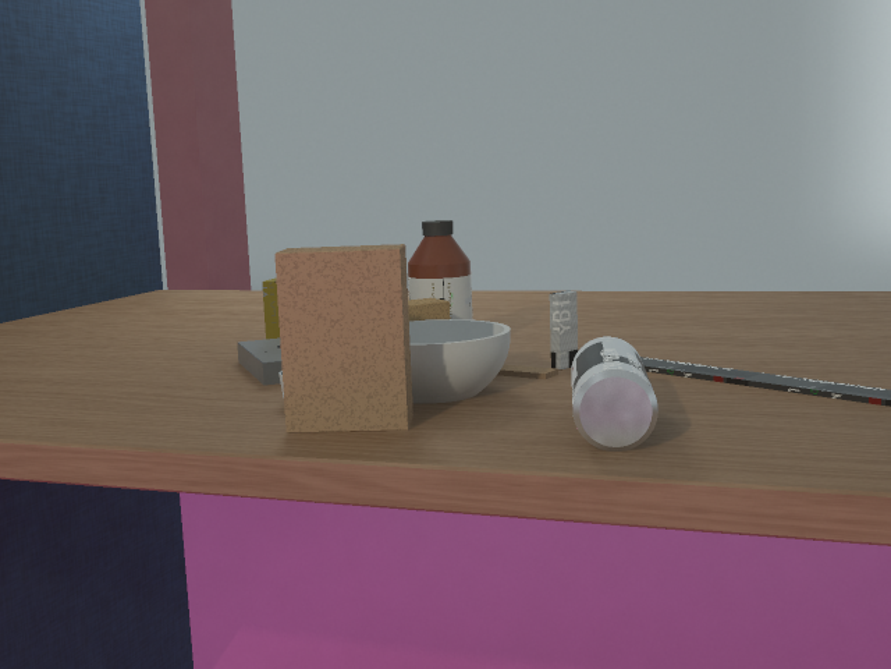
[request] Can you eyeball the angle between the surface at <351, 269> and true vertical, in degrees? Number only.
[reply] 0
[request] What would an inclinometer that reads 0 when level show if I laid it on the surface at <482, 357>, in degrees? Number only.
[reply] 78
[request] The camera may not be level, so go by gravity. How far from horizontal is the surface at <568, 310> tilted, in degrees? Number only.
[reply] 90
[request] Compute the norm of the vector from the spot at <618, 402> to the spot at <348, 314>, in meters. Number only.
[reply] 0.198
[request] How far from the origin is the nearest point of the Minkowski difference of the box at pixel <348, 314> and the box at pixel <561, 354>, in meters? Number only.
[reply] 0.201
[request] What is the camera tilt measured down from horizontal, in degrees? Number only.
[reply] 9
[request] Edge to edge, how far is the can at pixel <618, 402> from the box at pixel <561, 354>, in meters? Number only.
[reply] 0.141
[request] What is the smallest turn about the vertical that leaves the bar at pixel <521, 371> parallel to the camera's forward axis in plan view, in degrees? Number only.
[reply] 56
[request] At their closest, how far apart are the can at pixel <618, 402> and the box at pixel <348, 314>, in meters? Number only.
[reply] 0.115
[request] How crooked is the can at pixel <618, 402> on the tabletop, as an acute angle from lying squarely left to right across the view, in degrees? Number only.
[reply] 84
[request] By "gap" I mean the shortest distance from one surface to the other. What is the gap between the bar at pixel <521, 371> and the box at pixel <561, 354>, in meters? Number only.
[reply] 0.017
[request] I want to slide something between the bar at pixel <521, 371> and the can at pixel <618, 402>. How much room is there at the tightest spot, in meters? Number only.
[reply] 0.106
